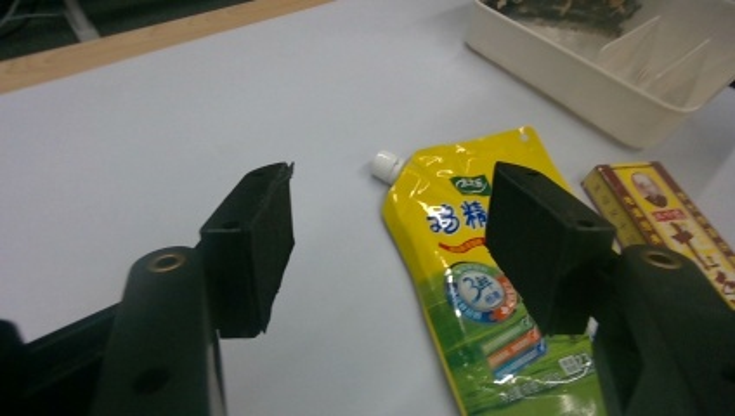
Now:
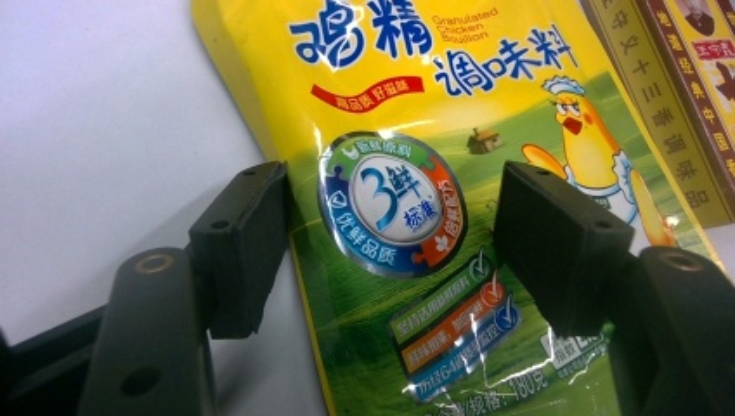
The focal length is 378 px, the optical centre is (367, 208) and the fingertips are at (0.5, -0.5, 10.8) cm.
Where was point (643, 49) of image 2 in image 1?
[621, 216]
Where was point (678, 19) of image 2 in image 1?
[639, 200]
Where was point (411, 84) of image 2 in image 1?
[483, 240]
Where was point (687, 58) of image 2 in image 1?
[647, 221]
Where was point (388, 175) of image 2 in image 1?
[476, 280]
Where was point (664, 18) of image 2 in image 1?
[629, 199]
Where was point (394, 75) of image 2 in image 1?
[474, 236]
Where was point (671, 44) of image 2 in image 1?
[635, 213]
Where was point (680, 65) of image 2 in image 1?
[642, 225]
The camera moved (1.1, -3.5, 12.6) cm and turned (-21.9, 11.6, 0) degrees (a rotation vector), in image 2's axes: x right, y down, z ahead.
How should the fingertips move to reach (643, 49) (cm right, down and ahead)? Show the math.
Match in image 1: (621, 216)
Lens distortion: small
Without the rotation = (621, 216) rotated by (21.9, -11.6, 0) degrees = (533, 72)
Parallax in x = 533 - 643 = -110 px
Pixels from centre = 533 - 367 = 166 px
Depth = (focal length * move right - pixels from centre * move ahead) / parallax = (378 * 1.1 - 166 * 12.6) / (-110) = (415.8 - 2091.6) / (-110) = -1675.8 / (-110) = 15.2 cm
Right of the camera: about 11.3 cm
Down from the camera: about -6.5 cm
Offset = (right, down, depth) - fingertips = (11.3, -6.5, 15.2) - (0.5, -0.5, 10.8) = (10.8, -6.0, 4.4) cm
If I closed now, would that point be between the fingertips? no
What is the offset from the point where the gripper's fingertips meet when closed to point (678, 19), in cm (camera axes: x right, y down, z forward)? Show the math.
Match in image 1: (639, 200)
Lens distortion: small
Without the rotation = (639, 200) rotated by (21.9, -11.6, 0) degrees = (552, 56)
Parallax in x = 552 - 678 = -126 px
Pixels from centre = 552 - 367 = 185 px
Depth = (focal length * move right - pixels from centre * move ahead) / parallax = (378 * 1.1 - 185 * 12.6) / (-126) = (415.8 - 2331) / (-126) = -1915.2 / (-126) = 15.2 cm
Right of the camera: about 12.7 cm
Down from the camera: about -7.7 cm
Offset = (right, down, depth) - fingertips = (12.7, -7.7, 15.2) - (0.5, -0.5, 10.8) = (12.2, -7.2, 4.4) cm
If I closed now, would that point be between the fingertips? no
